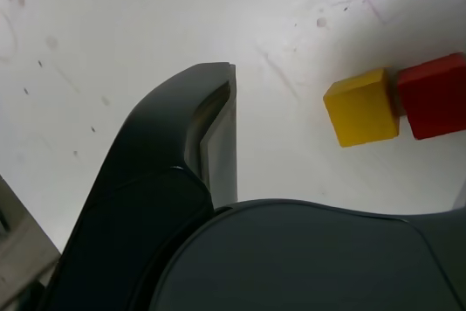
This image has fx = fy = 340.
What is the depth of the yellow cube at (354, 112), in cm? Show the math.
Real size ≈ 4.2 cm
Endpoints: (331, 120), (393, 100)
Size in the image = √((393 - 331)² + (120 - 100)²) = 65 px
Distance from the camera = focal length · real size / size in the image = 340 · 4.2 / 65 = 22.0 cm
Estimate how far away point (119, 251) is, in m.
0.062
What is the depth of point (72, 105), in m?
0.420
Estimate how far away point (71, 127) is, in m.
0.439
